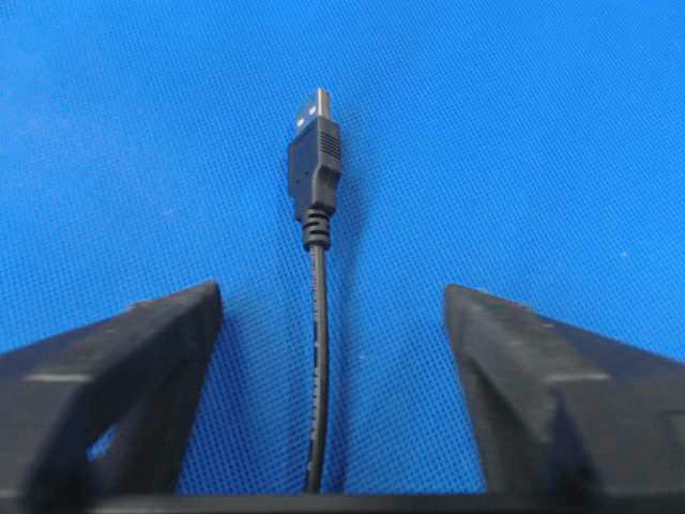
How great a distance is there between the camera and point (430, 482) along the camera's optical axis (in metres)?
0.155

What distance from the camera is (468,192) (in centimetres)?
19.3

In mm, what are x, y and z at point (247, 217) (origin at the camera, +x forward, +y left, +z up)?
(184, 24, 13)

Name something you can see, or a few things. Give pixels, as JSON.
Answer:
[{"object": "plug", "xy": [315, 161]}, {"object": "wire", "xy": [317, 332]}]

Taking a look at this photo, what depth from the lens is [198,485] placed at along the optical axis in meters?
0.149

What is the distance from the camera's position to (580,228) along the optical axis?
18.8cm

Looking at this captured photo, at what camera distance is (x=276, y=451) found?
0.154 m

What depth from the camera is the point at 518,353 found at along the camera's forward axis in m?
0.108

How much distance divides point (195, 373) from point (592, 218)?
0.115m

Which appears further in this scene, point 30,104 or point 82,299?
point 30,104

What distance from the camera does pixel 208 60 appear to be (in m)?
0.209

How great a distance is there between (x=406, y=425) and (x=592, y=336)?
60 mm

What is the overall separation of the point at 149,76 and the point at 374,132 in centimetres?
6.8

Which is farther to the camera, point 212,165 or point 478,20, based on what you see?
point 478,20

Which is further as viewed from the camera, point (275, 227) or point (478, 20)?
point (478, 20)

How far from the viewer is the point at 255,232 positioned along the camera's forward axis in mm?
182

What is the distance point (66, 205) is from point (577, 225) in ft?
0.447

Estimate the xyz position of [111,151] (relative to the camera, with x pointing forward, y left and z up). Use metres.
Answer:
(0.191, 0.062, 0.032)
